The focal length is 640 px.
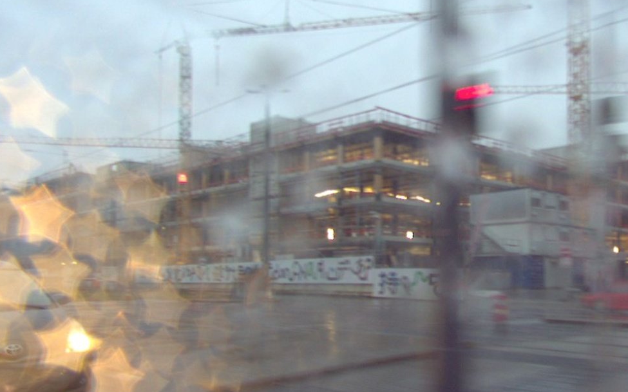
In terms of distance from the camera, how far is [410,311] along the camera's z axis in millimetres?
42994

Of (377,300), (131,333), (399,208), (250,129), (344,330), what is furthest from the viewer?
(250,129)

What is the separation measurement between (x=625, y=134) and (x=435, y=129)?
60406 mm

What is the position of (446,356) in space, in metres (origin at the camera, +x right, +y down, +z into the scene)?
(2.03, 2.38, 9.49)

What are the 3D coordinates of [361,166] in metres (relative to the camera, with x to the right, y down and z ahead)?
(4.87, -2.86, 64.55)

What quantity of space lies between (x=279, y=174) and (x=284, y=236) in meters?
7.01

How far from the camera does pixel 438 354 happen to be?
9.54 metres

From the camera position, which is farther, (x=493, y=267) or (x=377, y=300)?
(x=493, y=267)

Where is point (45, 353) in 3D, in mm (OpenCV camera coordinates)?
(-2785, 1620, 6998)

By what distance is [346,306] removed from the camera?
4908cm

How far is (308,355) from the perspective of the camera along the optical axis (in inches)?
370

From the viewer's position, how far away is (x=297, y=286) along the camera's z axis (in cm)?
5591

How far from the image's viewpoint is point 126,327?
1196 inches

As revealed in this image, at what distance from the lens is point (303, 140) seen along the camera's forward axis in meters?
72.0

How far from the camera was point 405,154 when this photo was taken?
74923mm

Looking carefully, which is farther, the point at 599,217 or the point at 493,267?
the point at 493,267

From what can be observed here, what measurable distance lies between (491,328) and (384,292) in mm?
31955

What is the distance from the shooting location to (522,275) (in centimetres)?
5214

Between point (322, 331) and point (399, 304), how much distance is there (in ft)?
104

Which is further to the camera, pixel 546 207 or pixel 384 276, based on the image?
pixel 546 207

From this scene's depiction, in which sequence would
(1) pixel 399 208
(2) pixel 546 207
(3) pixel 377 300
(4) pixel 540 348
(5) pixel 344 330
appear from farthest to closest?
(1) pixel 399 208 → (2) pixel 546 207 → (3) pixel 377 300 → (5) pixel 344 330 → (4) pixel 540 348

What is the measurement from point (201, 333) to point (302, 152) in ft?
103

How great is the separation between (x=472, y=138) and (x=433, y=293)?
34126 mm
